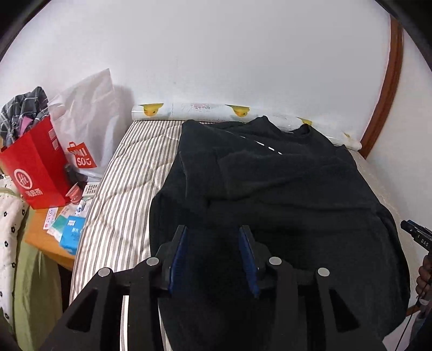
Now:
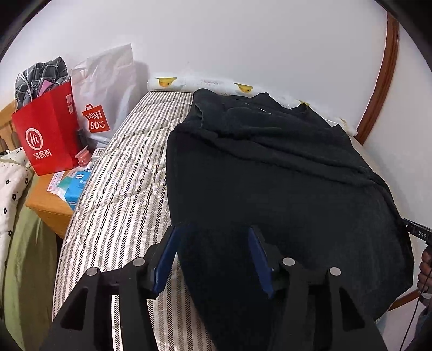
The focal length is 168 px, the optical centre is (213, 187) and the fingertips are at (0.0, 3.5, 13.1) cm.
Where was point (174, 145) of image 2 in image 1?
[158, 217]
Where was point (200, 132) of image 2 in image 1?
[188, 203]
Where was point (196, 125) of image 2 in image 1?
[181, 191]
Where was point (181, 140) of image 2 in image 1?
[165, 210]
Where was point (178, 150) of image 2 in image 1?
[162, 226]
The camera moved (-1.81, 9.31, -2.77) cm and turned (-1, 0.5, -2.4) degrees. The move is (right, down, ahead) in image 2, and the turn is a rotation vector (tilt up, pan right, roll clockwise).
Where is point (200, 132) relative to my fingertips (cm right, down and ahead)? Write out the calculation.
In image 1: (188, 203)
Lens distortion: small
Corrected for the turn = (188, 203) rotated by (1, -0.5, 2.4) degrees = (186, 199)
Parallax in y = 199 - 132 = 67 px
Pixels from centre = 199 - 187 = 12 px
Depth = (focal length * move down - pixels from centre * move ahead) / parallax = (168 * 9.31 - 12 * (-2.77)) / 67 = (1564.08 - (-33.24)) / 67 = 1597.32 / 67 = 23.8 cm
Right of the camera ~ -1.9 cm
Down from the camera ~ -8.0 cm
Offset = (right, down, depth) - fingertips = (-1.9, -8.0, 23.8) - (0.0, 3.5, 13.1) = (-1.9, -11.5, 10.7) cm
Between the fingers? no
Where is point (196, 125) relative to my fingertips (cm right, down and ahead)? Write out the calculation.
In image 1: (181, 191)
Lens distortion: small
Corrected for the turn = (181, 191) rotated by (1, -0.5, 2.4) degrees = (179, 187)
Parallax in y = 187 - 125 = 62 px
Pixels from centre = 187 - 187 = 0 px
Depth = (focal length * move down - pixels from centre * move ahead) / parallax = (168 * 9.31 - 0 * (-2.77)) / 62 = (1564.08 - 0) / 62 = 1564.08 / 62 = 25.2 cm
Right of the camera ~ -2.7 cm
Down from the camera ~ -9.7 cm
Offset = (right, down, depth) - fingertips = (-2.7, -9.7, 25.2) - (0.0, 3.5, 13.1) = (-2.7, -13.2, 12.1) cm
Between the fingers? no
